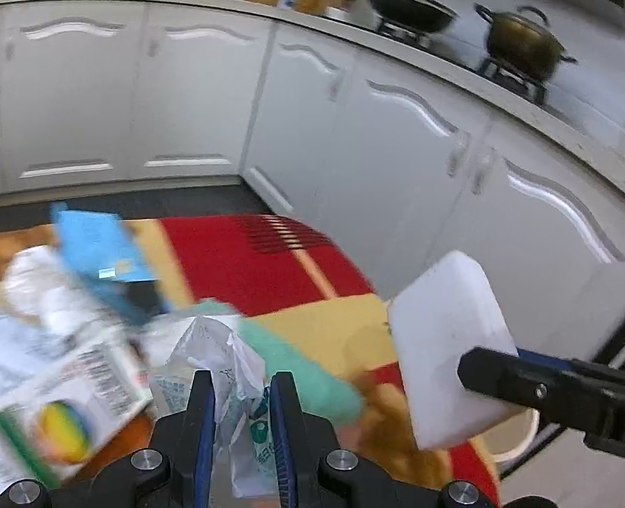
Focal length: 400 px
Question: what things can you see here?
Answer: cabinets, cookware, a patterned cloth, wrappers, a white block, gripper jaws

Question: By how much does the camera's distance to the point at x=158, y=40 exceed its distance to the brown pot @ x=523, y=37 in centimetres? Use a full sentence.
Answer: Compared with the brown pot @ x=523, y=37, the point at x=158, y=40 is farther from the lens by 26.9 centimetres.

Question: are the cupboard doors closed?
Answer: yes, the cupboard doors are closed.

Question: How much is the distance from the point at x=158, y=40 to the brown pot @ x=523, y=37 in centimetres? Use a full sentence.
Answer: The distance separating the point at x=158, y=40 and the brown pot @ x=523, y=37 is roughly 108.1 centimetres.

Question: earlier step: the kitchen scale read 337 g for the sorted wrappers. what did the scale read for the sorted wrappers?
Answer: 337 g

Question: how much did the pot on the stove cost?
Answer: i can't tell what it cost from a photo.

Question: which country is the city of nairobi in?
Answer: nairobi is in kenya.

